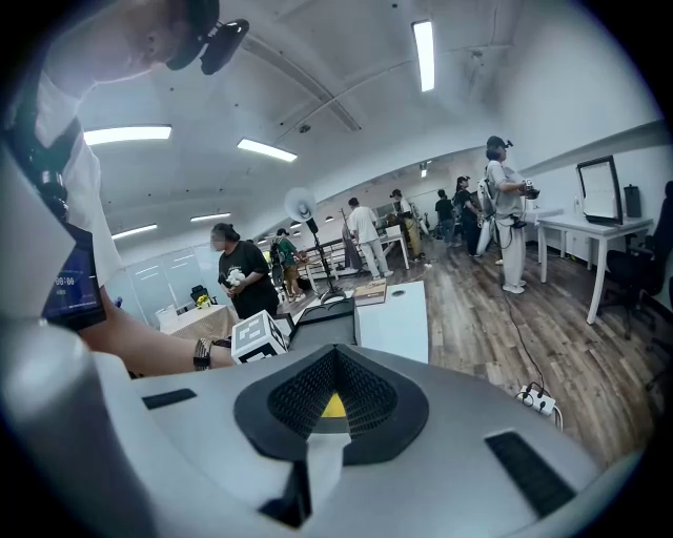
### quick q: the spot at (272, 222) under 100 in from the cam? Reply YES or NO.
NO

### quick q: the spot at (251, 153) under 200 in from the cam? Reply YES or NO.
YES

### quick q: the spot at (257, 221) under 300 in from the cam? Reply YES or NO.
YES

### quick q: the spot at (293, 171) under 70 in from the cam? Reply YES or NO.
NO

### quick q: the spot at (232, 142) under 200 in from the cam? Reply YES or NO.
YES

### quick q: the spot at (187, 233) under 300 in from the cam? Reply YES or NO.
YES

